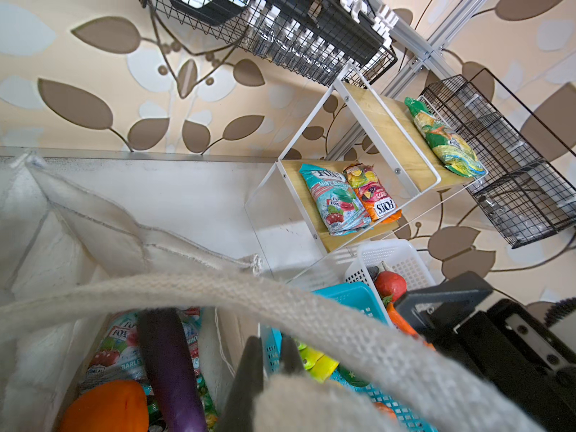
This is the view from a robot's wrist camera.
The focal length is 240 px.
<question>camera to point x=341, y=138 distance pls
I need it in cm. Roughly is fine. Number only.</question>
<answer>88</answer>
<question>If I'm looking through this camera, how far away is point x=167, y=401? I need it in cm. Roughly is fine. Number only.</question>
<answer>24</answer>
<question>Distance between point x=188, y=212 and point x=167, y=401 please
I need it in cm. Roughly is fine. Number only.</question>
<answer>33</answer>
